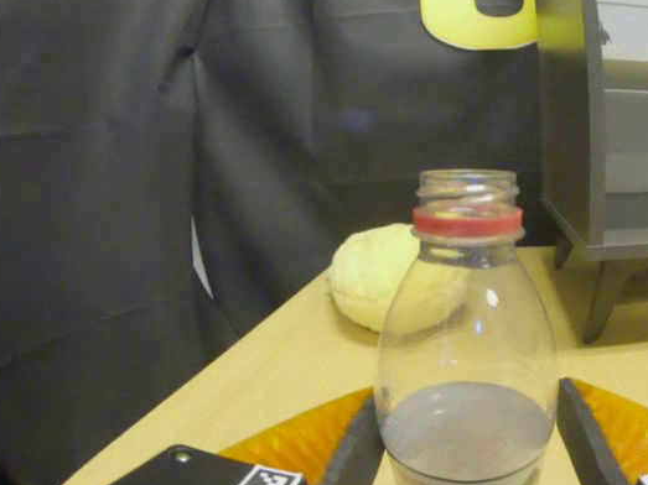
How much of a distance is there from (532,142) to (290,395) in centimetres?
62.2

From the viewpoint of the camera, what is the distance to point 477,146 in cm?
67.4

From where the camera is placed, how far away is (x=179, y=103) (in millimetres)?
788

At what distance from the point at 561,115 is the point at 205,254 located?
0.794 metres

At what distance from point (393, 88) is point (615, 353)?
0.635 meters

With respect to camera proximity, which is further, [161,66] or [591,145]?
[161,66]

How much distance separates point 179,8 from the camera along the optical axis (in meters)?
0.723

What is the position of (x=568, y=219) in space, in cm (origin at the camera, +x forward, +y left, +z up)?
(38.5, -27.4, 2.6)

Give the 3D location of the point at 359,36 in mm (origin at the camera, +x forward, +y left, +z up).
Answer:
(697, -40, 462)

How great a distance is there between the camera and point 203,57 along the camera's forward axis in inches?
32.07

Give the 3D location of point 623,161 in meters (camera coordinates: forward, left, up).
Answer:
(0.454, -0.442, 0.135)

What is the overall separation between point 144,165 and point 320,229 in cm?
40.2

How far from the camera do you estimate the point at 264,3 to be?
74.7 cm

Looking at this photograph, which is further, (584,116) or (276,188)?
(276,188)

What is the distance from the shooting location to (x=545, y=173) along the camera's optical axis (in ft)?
1.851

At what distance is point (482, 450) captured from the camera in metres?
0.100

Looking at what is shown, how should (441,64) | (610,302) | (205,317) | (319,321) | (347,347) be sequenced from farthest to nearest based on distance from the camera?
(205,317), (441,64), (319,321), (347,347), (610,302)

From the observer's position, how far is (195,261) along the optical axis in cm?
90.0

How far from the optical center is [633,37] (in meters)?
0.404

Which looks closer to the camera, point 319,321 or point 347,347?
point 347,347

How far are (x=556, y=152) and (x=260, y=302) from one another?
708mm

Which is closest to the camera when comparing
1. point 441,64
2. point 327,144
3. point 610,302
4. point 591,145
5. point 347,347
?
point 591,145

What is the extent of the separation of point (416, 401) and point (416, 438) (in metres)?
0.017
